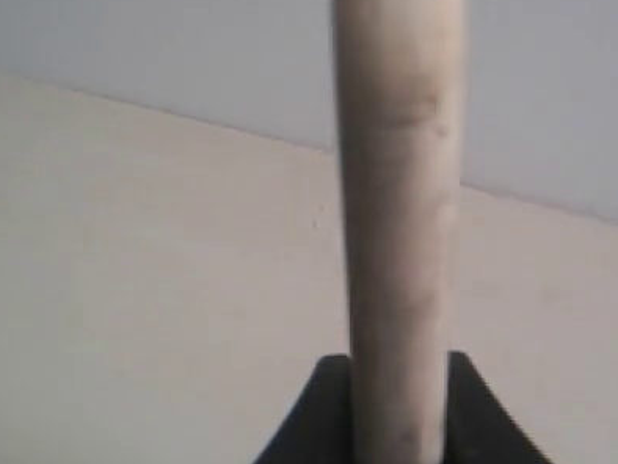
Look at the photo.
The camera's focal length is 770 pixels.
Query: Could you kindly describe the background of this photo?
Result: The background is a plain, pale beige surface with a greyish area beyond its slanted edge.
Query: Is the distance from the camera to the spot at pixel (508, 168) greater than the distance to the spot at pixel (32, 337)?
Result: yes
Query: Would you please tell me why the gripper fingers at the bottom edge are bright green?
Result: The gripper fingers at the bottom edge are actually black or very dark, not bright green.
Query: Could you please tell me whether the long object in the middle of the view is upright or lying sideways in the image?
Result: Upright in the image
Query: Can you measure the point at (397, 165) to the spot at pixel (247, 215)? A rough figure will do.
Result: 0.39 metres
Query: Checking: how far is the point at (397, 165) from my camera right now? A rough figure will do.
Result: 0.07 metres
